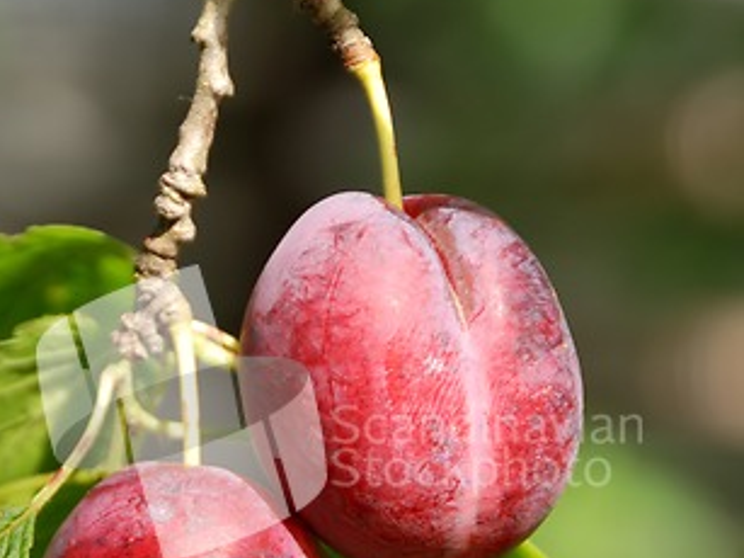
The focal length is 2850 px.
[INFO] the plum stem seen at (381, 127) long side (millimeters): 18
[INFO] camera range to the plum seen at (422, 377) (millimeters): 324
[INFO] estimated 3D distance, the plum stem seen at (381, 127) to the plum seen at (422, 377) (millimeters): 36
